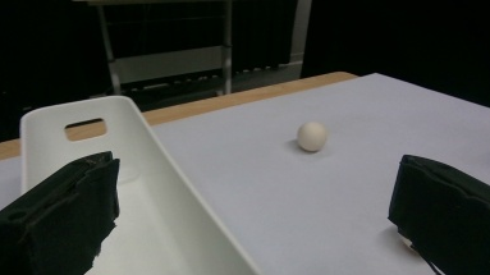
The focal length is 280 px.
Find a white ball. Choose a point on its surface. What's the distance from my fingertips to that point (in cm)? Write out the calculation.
Where the fingertips would meet: at (253, 169), depth ≈ 11.2 cm
White ball: at (311, 132), depth ≈ 36.4 cm
Forward = object depth − fingertip depth = 36.4 − 11.2 = 25.2 cm
Right of the fingertips ≈ 10.1 cm
Down from the fingertips ≈ -3.4 cm
Straight-line distance = √(forward² + right² + down²) = √(25.2² + 10.1² + (-3.4)²) = 27.4 cm
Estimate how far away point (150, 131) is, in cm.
23.3
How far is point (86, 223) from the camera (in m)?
0.071
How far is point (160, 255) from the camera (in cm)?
24.0
